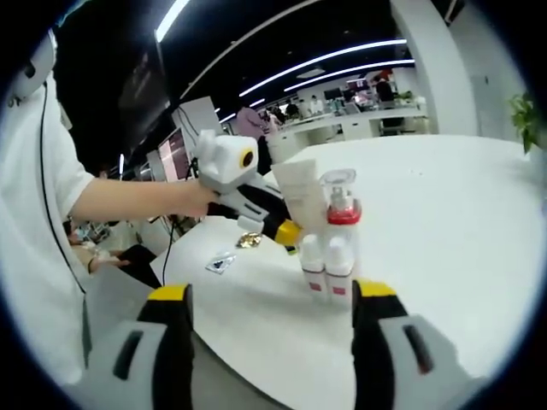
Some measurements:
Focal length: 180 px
How far back from the lens is the red-collared bottle at 340,198? Round it.
7in

How far back from the lens is point 201,244? Round it.
20in

How far back from the lens is point 198,122? Round it.
164in

How far back from the lens is point 336,74? Round it.
158in

How far back from the lens is point 390,229? Round it.
11in

How far back from the lens is point 153,263? Round it.
19in

